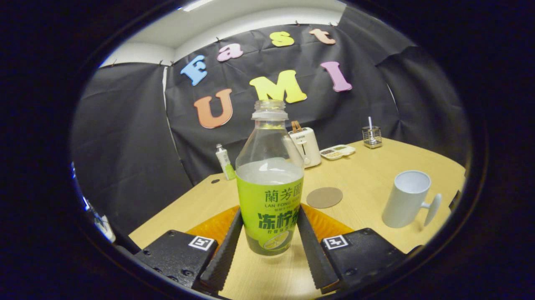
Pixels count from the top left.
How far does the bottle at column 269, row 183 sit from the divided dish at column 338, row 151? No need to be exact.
Straight line: 59 cm.
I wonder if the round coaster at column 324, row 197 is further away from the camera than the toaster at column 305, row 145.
Nope.
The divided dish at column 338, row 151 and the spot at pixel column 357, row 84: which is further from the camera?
the spot at pixel column 357, row 84
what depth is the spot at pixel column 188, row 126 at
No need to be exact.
Estimated at 78 cm.
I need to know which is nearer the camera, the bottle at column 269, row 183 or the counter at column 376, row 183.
The bottle is nearer the lens.
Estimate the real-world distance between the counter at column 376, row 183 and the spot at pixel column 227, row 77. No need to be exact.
Roughly 106 cm in a straight line.
